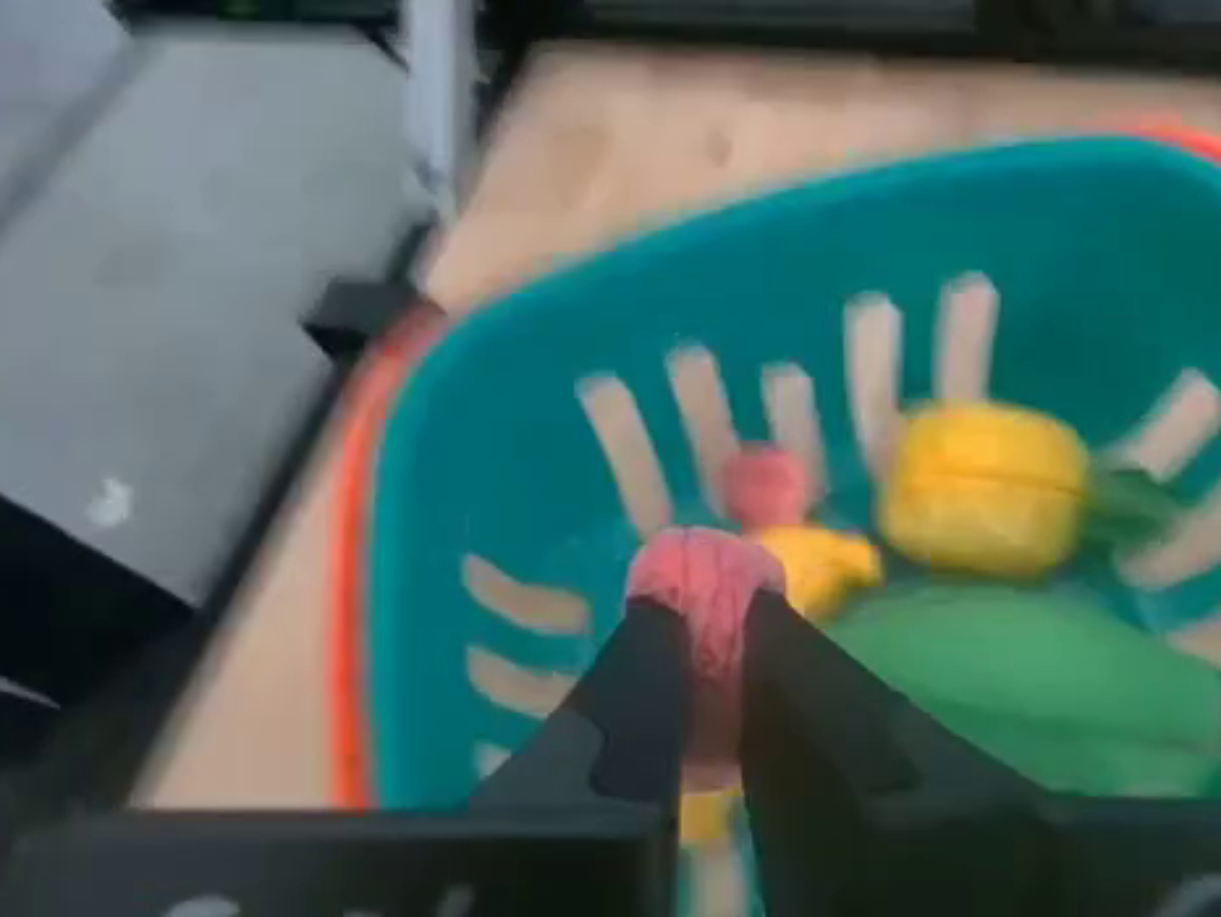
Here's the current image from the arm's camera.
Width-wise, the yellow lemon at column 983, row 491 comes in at 2.0 in.
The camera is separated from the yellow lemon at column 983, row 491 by 8.8 in.
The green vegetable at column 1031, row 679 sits 7.8 in from the camera.
